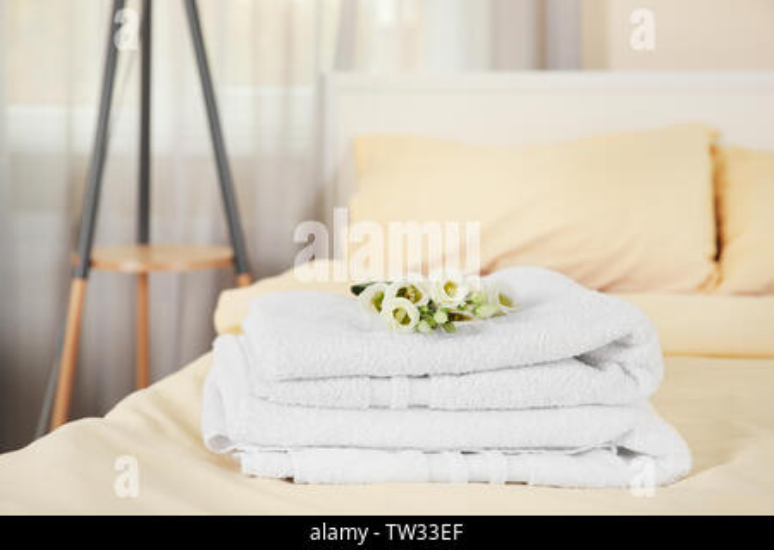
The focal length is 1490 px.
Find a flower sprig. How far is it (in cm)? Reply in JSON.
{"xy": [432, 301], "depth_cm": 132.2}
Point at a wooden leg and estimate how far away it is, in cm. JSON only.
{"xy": [69, 353], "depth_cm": 234.0}
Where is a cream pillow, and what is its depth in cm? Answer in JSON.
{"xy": [561, 203], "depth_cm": 211.0}
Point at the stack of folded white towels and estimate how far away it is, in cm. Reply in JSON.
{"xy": [444, 392], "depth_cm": 126.5}
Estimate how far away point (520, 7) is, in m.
2.674
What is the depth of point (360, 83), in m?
2.540
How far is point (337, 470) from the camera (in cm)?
124.8
